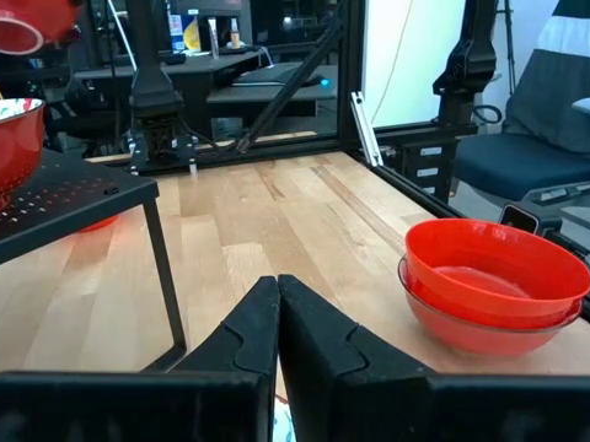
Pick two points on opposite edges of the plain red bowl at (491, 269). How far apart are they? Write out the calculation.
Actual size ≈ 12.4 cm
Opposite edges: (409, 268), (586, 268)
Size in pixels = 586 − 409 = 177 px
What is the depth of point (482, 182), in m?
1.57
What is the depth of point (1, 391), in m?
0.03
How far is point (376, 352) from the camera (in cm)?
6.4
